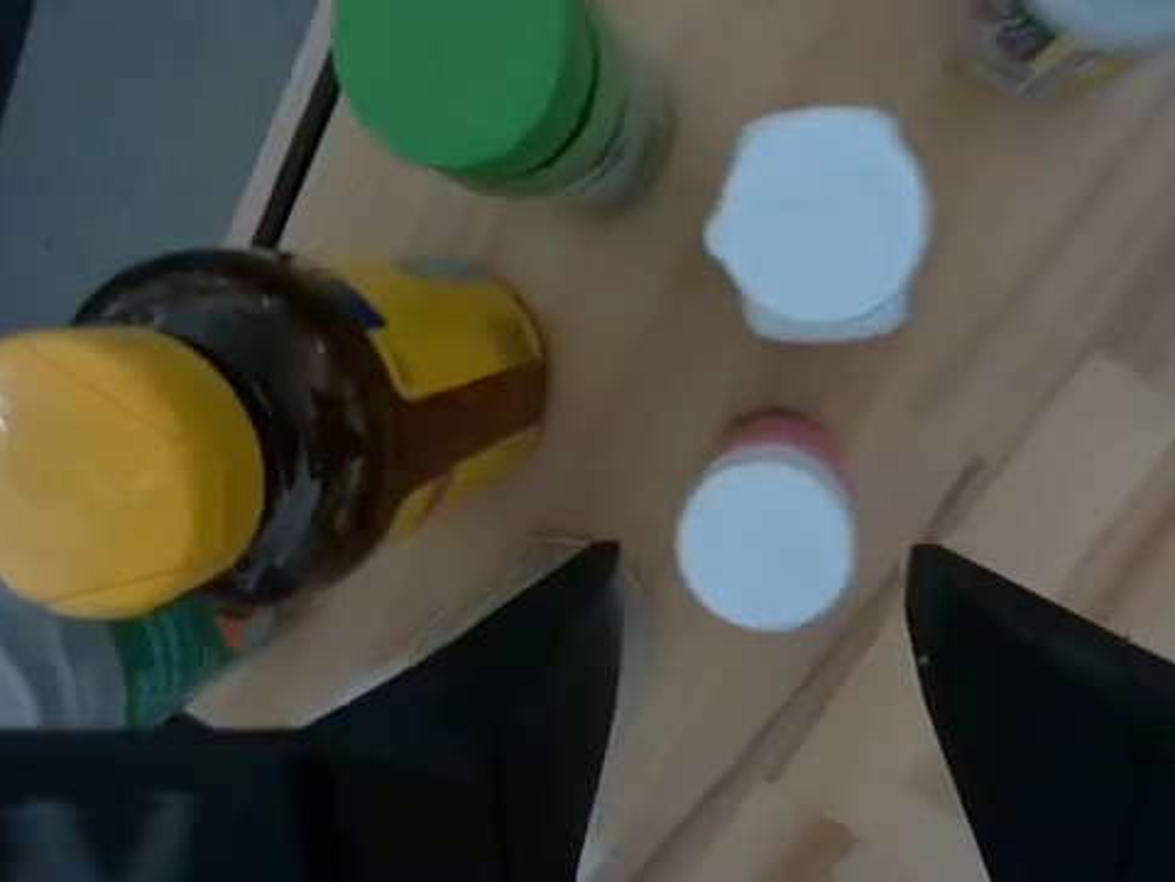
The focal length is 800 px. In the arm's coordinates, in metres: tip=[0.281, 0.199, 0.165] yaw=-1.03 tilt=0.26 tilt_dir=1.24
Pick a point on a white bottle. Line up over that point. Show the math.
White bottle: at (25, 670)
Where the gripper would land: (803, 502)
Offset right in the picture ≈ -0.179 m
Offset up in the picture ≈ -0.042 m
Picture right, in the arm's axes = (cos(yaw), sin(yaw)) = (cos(-1.03), sin(-1.03)) = (0.515, -0.857)
Picture up, in the arm's axes = (-sin(yaw), cos(yaw)) = (0.857, 0.515)
Move = offset right * picture right + offset up * picture up = -0.179 * (0.515, -0.857) + (-0.042) * (0.857, 0.515) = (-0.128, 0.132) m
New position = tip + move = (0.281, 0.199) + (-0.128, 0.132) = (0.153, 0.331) m
Length of the move = sqrt((-0.128)^2 + 0.132^2) = 0.184 m
Lined up before the move (within 0.02 m)? 0.184 >= 0.02, so no
